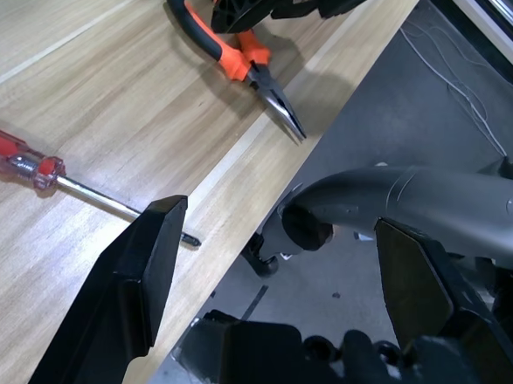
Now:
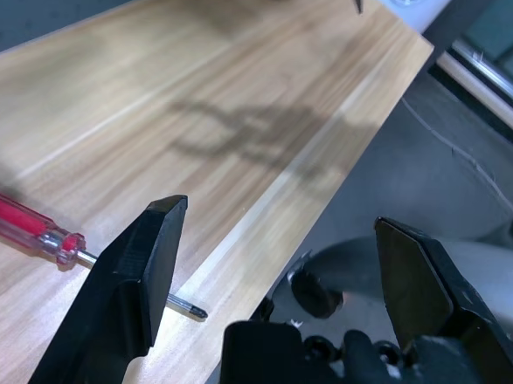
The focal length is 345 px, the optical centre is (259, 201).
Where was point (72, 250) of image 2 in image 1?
[50, 175]
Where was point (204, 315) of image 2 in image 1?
[198, 243]
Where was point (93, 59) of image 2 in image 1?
out of view
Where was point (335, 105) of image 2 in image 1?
[335, 23]
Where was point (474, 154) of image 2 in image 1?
[468, 92]
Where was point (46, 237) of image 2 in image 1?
[19, 160]
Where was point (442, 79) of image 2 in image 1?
[444, 8]
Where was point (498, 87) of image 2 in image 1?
[502, 18]
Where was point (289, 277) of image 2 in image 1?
[279, 211]
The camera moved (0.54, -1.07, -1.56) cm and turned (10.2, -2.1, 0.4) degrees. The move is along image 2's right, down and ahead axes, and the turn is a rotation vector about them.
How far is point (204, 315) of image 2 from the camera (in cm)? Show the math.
Match in image 1: (198, 243)
Lens distortion: small
Corrected for the turn = (198, 243) rotated by (-10.2, 2.1, -0.4) degrees = (209, 307)
Disparity in y = 307 - 315 = -8 px, too small to triangulate
Depth by eye ≈ 24.4 cm
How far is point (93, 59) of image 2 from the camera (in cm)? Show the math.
Match in image 1: out of view, so can't triangulate
Depth by eye ≈ 33.4 cm
